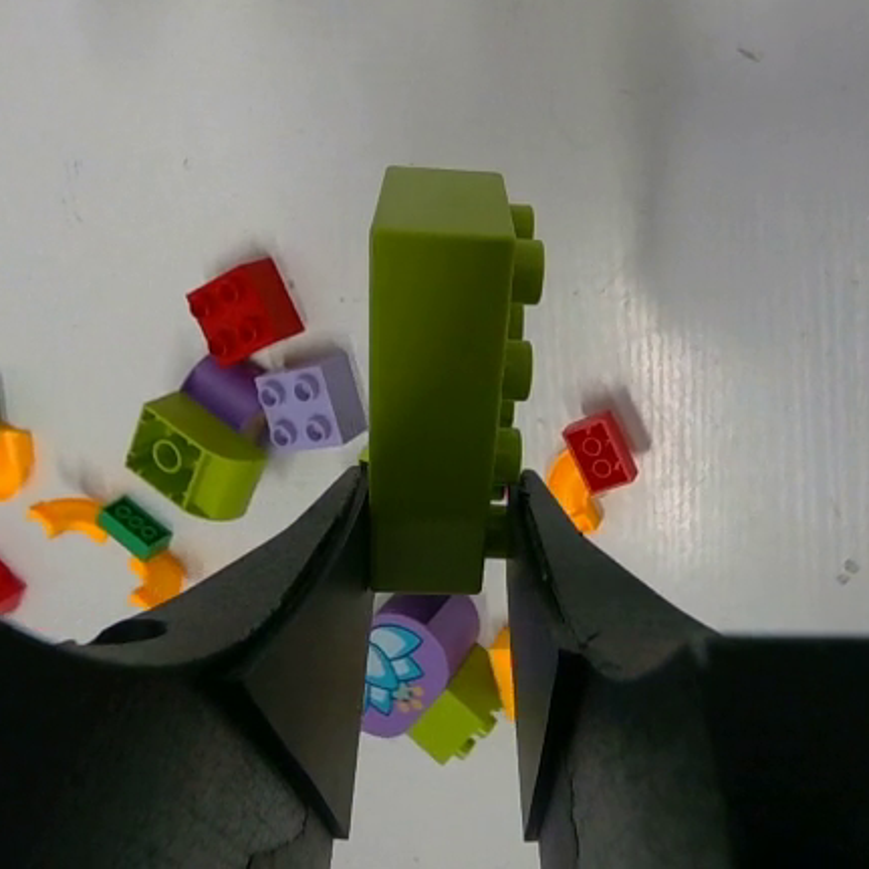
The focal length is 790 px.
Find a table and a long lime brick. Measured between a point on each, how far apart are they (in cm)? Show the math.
Table: at (841, 144), depth ≈ 22.3 cm
Long lime brick: at (440, 376), depth ≈ 11.1 cm
Difference across the image ≈ 12.8 cm
Depth difference = 22.3 - 11.1 = 11.2 cm
Straight-line distance = √(difference across the image² + depth difference²) = √(12.8² + 11.2²) = 17.0 cm
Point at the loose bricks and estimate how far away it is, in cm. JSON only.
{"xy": [246, 414], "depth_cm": 30.5}
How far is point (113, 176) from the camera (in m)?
0.32
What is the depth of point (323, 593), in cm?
9.2
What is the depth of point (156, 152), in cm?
31.2
